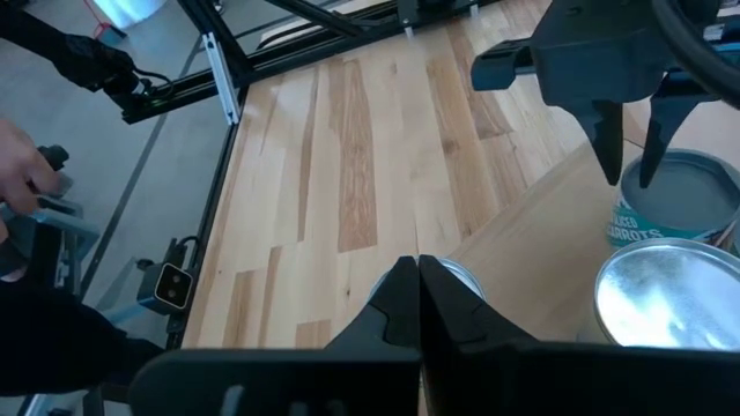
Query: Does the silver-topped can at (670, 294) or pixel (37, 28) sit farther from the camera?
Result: Pixel (37, 28) is further.
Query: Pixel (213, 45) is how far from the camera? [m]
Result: 0.629 meters or so.
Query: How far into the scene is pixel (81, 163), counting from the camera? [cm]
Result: The depth is 266.7 centimeters.
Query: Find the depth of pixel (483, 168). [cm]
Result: Roughly 42.3 centimeters.
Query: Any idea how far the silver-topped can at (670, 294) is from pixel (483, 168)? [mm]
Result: I'd say 268 millimeters.
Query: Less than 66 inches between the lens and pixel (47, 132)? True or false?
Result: False
